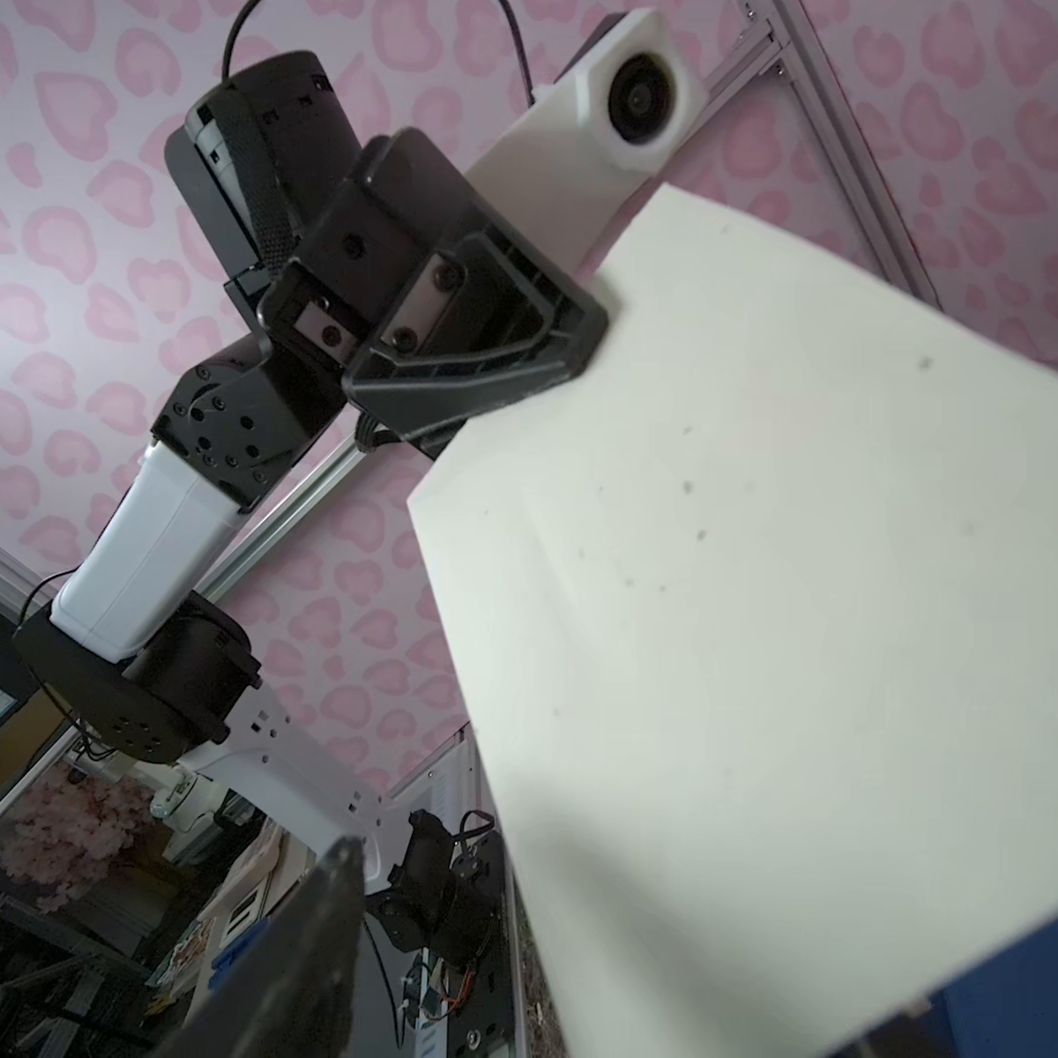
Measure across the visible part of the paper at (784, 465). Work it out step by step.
Physical size ≈ 12.4 cm
Opposite edges: (636, 220), (1055, 913)
Size in pixels = √((1055 - 636)² + (913 - 220)²) = 810 px
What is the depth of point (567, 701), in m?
0.090
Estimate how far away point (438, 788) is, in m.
0.824
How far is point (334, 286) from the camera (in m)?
0.167
